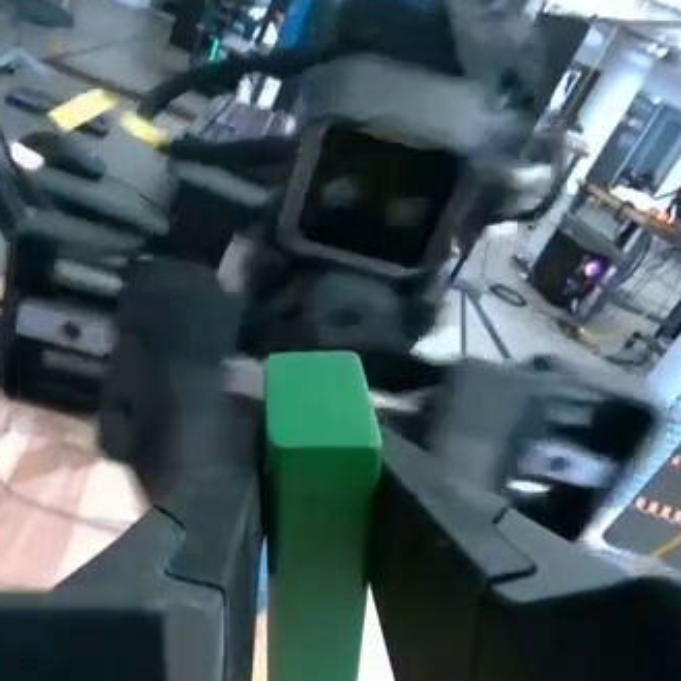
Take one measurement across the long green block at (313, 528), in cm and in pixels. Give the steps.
Real span ≈ 1.3 cm
Edges: (272, 529), (369, 528)
Span in pixels = √((369 - 272)² + (529 - 528)²) = 97 px
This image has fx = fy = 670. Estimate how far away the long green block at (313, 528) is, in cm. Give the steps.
Distance from the camera = focal length × real span / span in pixels = 670 × 1.3 / 97 = 9.0 cm
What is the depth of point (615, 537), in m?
2.37
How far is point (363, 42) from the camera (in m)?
0.22
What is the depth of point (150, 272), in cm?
17.0
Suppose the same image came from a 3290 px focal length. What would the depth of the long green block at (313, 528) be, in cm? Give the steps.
Distance from the camera = focal length × real span / span in pixels = 3290 × 1.3 / 97 = 44.1 cm
